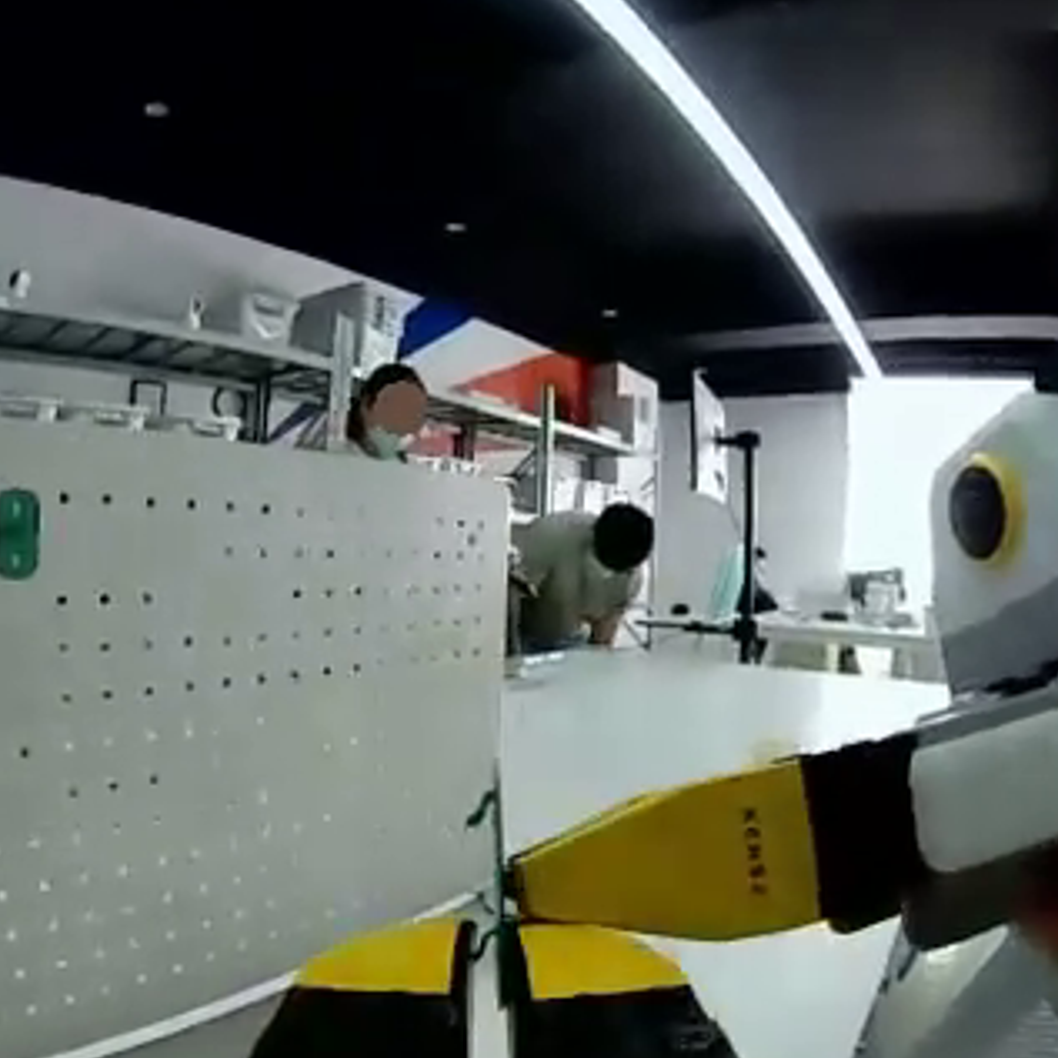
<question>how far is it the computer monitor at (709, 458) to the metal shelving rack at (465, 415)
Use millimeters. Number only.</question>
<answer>1963</answer>
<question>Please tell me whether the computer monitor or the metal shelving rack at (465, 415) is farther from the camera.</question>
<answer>metal shelving rack</answer>
